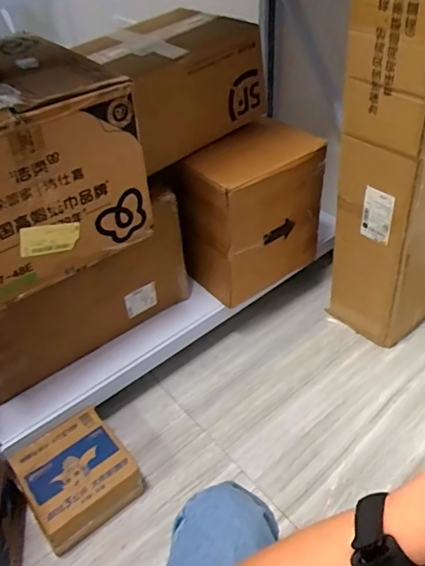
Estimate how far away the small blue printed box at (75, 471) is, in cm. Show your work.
Edges: (30, 510), (128, 450)
Physical size ≈ 24.4 cm
Size in pixels = √((128 - 30)² + (510 - 450)²) = 115 px
Focal length ≈ 470 px
Distance = focal length × physical size / size in pixels = 470 × 24.4 / 115 = 99.7 cm
